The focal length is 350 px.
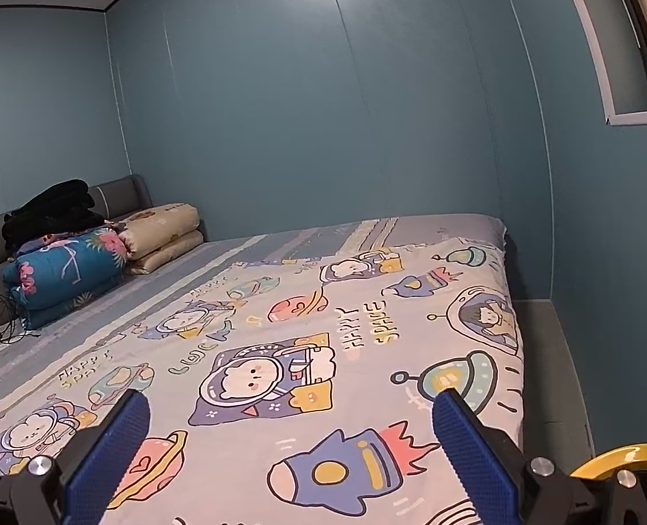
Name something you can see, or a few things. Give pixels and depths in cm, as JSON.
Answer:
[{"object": "cartoon space sheet", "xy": [293, 377], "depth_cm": 59.9}]

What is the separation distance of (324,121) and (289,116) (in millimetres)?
201

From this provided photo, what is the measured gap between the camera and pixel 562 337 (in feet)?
4.03

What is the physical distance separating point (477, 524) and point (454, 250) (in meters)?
0.87

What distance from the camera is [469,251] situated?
3.329ft

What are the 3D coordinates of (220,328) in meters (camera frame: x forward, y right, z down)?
(0.858, -0.261, 0.166)

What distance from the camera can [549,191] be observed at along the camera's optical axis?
4.551 ft

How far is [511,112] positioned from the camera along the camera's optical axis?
134.8 cm

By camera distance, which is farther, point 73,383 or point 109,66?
point 109,66

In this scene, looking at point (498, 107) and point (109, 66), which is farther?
point (109, 66)

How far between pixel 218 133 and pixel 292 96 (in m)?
0.55

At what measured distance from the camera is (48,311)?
47.76 inches

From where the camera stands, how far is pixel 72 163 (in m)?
1.90

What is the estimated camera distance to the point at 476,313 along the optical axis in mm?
672

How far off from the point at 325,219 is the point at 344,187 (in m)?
0.21

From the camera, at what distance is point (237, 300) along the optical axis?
1.03 m

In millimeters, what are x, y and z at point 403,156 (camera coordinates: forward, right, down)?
(1632, 393, -519)
